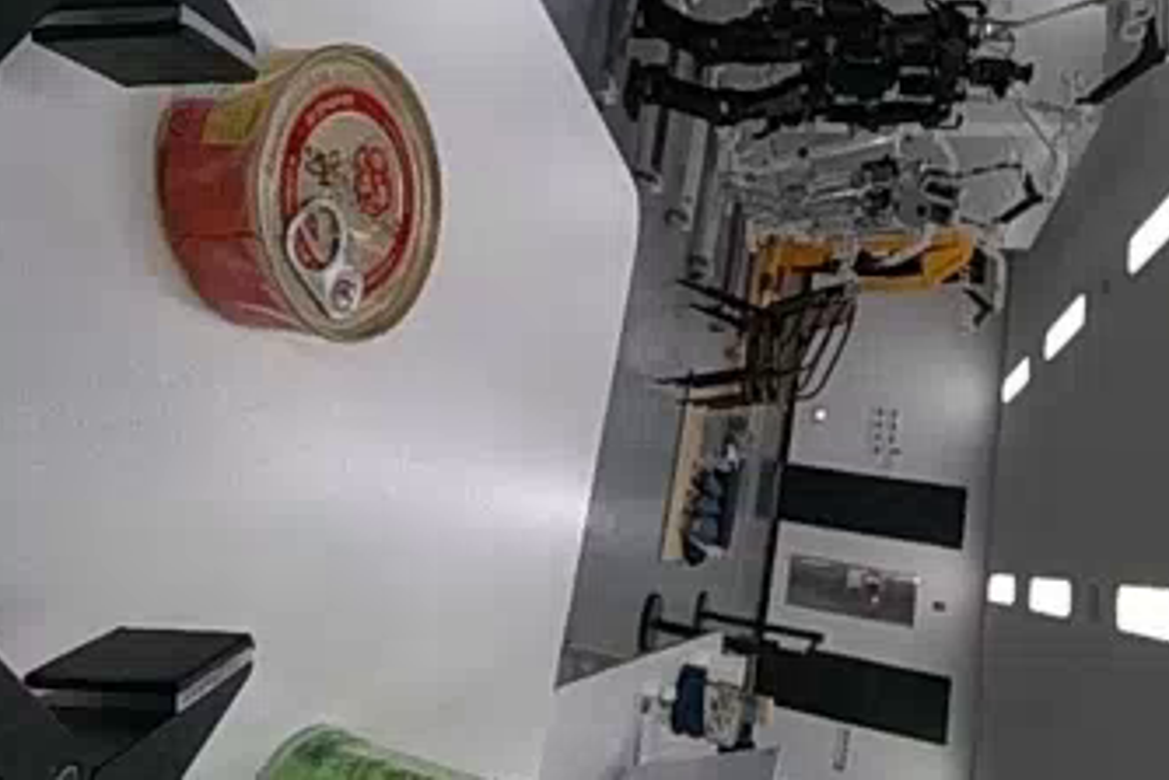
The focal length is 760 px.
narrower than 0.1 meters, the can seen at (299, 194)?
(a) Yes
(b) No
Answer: (a)
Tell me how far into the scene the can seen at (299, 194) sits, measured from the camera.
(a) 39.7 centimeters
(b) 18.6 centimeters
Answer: (b)
